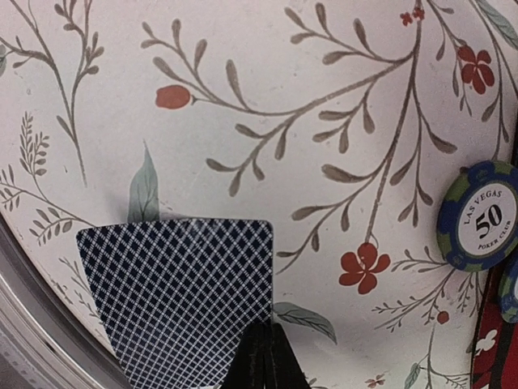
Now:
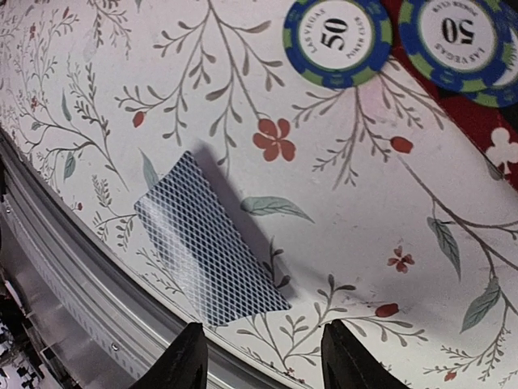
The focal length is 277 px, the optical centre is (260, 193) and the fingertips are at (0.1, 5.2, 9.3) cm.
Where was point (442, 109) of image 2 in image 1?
[480, 306]
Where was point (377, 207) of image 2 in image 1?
[391, 349]
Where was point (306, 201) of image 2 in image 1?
[344, 328]
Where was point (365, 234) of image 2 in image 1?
[368, 362]
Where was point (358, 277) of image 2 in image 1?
[336, 384]
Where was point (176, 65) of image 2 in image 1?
[308, 77]
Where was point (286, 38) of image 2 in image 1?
[459, 190]
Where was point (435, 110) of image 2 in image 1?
[477, 304]
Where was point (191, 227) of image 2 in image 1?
[205, 309]
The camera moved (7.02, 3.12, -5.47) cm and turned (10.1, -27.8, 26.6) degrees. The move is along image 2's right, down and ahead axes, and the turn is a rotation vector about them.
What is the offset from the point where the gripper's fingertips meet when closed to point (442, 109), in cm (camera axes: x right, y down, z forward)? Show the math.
In image 1: (480, 306)
Lens distortion: too large to triangulate
Depth ≈ 7.7 cm
Right of the camera ≈ 6.2 cm
Down from the camera ≈ -2.8 cm
From the fingertips = (right, down, depth) − fingertips = (6.2, -2.8, 7.7) − (0.1, 5.2, 9.3) = (6.1, -8.0, -1.6) cm
If I closed now, would that point be between the fingertips? no
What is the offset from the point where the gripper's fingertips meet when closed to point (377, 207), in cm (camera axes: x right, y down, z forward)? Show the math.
In image 1: (391, 349)
Lens distortion: too large to triangulate
Depth ≈ 9.6 cm
Right of the camera ≈ 4.3 cm
Down from the camera ≈ 0.5 cm
From the fingertips = (right, down, depth) − fingertips = (4.3, 0.5, 9.6) − (0.1, 5.2, 9.3) = (4.2, -4.7, 0.3) cm
If I closed now, would that point be between the fingertips? no
